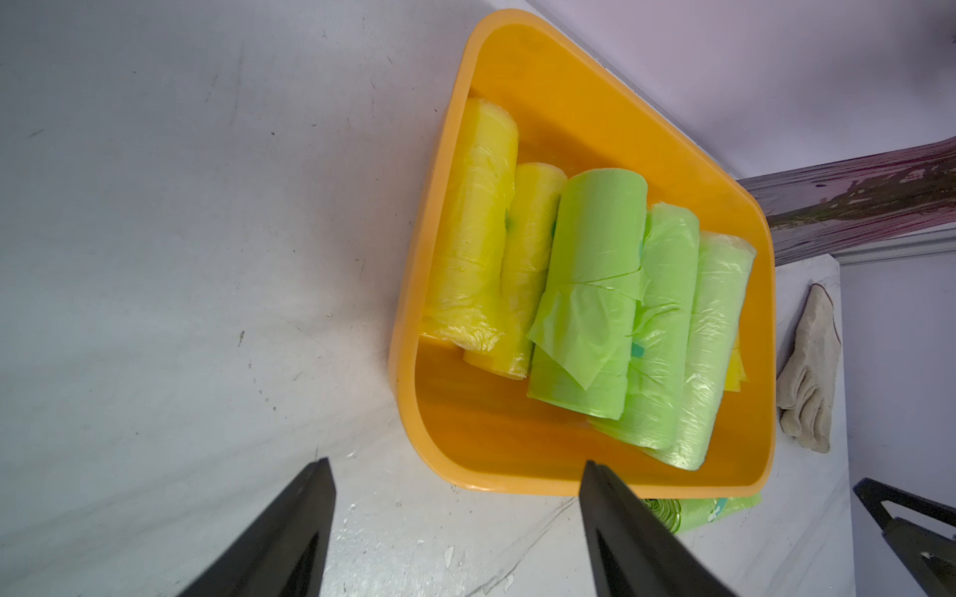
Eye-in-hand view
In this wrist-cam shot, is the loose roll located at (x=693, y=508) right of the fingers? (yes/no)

Yes.

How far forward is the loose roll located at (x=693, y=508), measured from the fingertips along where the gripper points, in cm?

10.0 centimeters.

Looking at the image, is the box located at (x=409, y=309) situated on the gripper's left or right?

Left.

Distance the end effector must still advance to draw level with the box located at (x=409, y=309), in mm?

65 millimeters.

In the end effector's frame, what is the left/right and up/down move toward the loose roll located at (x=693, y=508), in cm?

17.3 centimeters to the right and 17.0 centimeters down.

